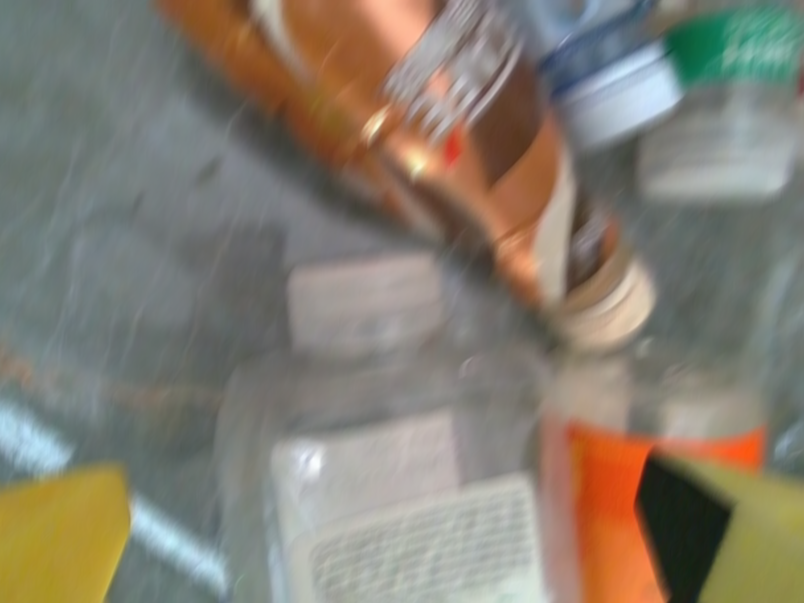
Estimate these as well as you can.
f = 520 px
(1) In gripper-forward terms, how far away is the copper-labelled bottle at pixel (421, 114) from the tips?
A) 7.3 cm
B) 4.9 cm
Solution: B
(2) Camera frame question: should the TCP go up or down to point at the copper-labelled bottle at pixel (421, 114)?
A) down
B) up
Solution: B
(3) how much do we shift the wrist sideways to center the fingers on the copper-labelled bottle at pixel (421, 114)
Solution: Right by 0.8 cm
